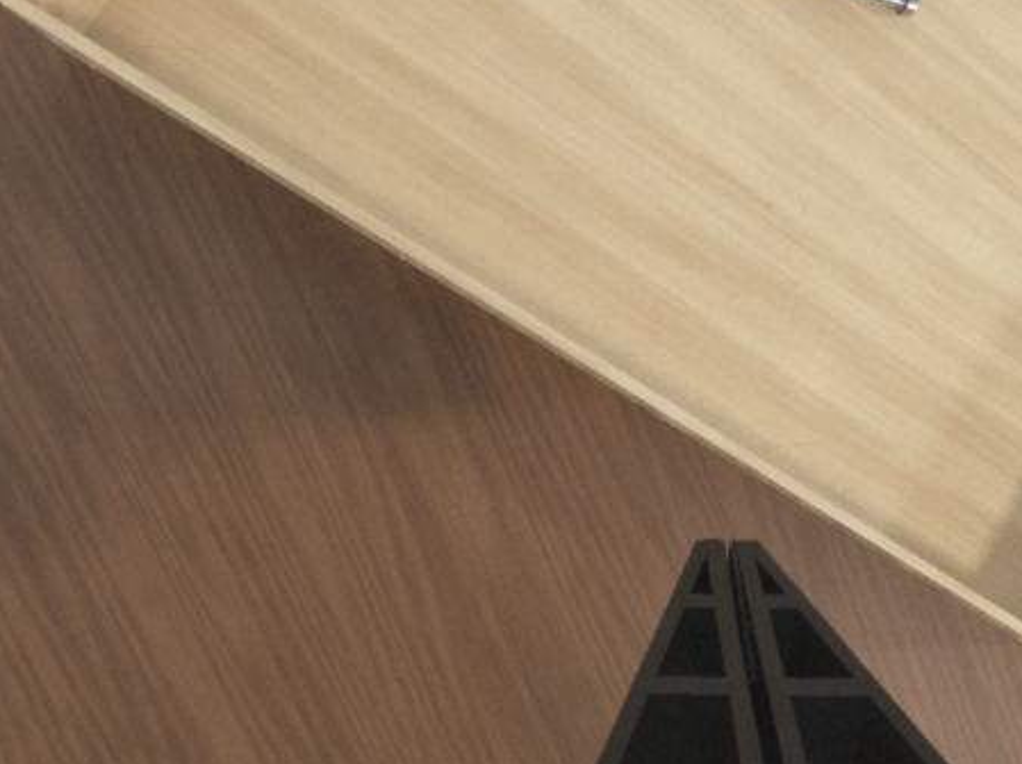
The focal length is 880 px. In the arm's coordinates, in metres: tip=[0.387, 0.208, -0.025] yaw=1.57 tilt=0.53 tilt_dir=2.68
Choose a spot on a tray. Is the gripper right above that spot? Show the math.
Tray: pixel (736, 123)
Spot straight below the gripper: (645, 507)
Gap right in the image ≈ 0.018 m
Gap up in the image ≈ 0.084 m
Image right, in the arm's axes = (cos(yaw), sin(yaw)) = (cos(1.57), sin(1.57)) = (0.001, 1.000)
Image up, in the arm's axes = (-sin(yaw), cos(yaw)) = (-1.000, 0.001)
Move = gap right * image right + gap up * image up = 0.018 * (0.001, 1.000) + 0.084 * (-1.000, 0.001) = (-0.084, 0.018) m
New position = tip + move = (0.387, 0.208) + (-0.084, 0.018) = (0.303, 0.226) m
Distance to move = sqrt((-0.084)^2 + 0.018^2) = 0.086 m
Lined up (within 0.02 m)? 0.086 >= 0.02, so no
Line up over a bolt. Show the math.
Bolt: pixel (897, 1)
Spot straight below the gripper: (645, 507)
Gap right in the image ≈ 0.054 m
Gap up in the image ≈ 0.112 m
Image right, in the arm's axes = (cos(yaw), sin(yaw)) = (cos(1.57), sin(1.57)) = (0.001, 1.000)
Image up, in the arm's axes = (-sin(yaw), cos(yaw)) = (-1.000, 0.001)
Move = gap right * image right + gap up * image up = 0.054 * (0.001, 1.000) + 0.112 * (-1.000, 0.001) = (-0.112, 0.054) m
New position = tip + move = (0.387, 0.208) + (-0.112, 0.054) = (0.275, 0.262) m
Distance to move = sqrt((-0.112)^2 + 0.054^2) = 0.124 m
Lined up before moving (within 0.02 m)? 0.124 >= 0.02, so no
